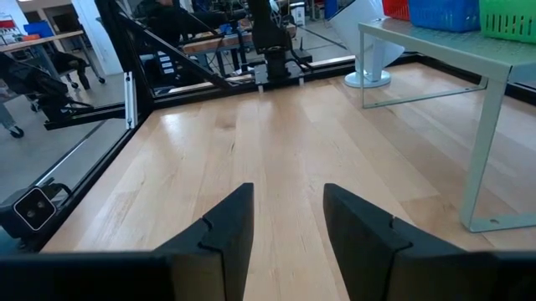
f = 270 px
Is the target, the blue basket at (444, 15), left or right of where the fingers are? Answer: Right
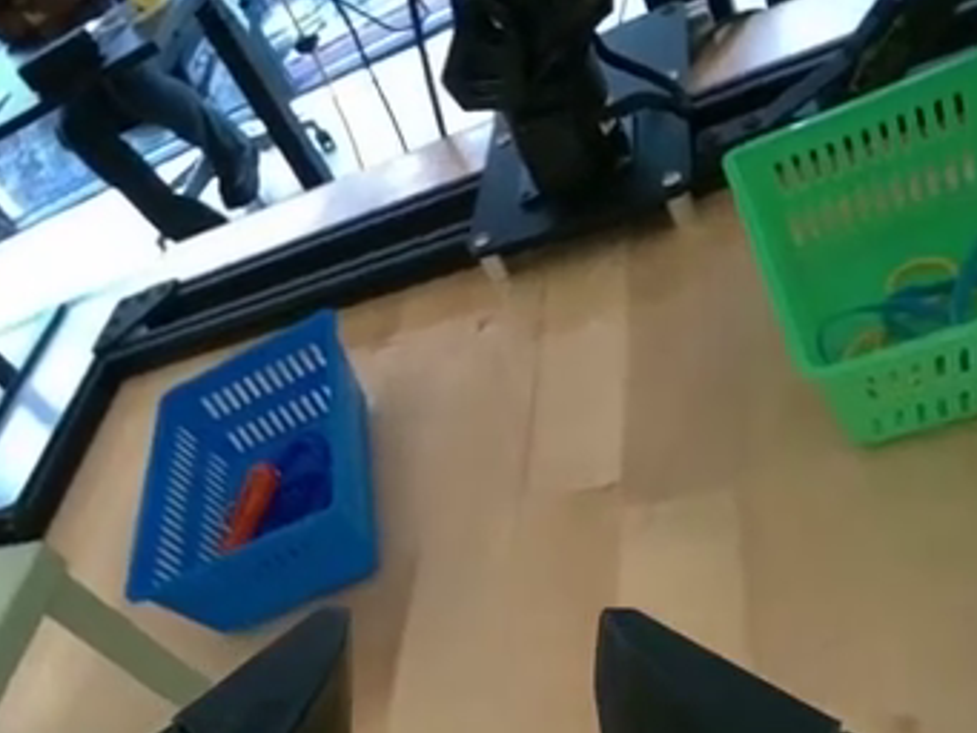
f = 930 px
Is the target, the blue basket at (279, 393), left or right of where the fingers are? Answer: Left
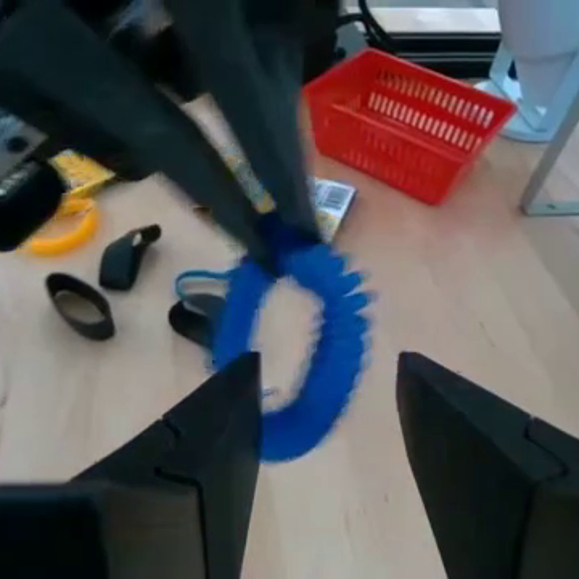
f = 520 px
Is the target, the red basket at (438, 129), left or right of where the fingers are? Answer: Right
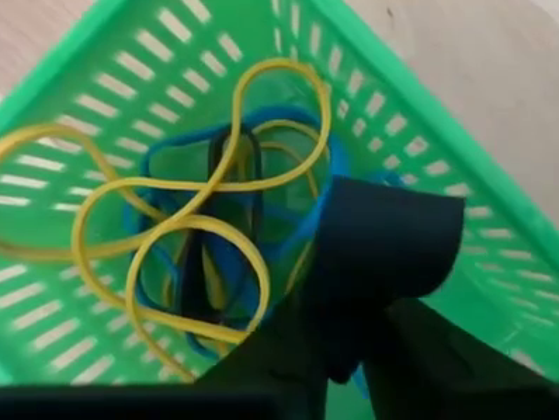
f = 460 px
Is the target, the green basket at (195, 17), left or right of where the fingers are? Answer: Left
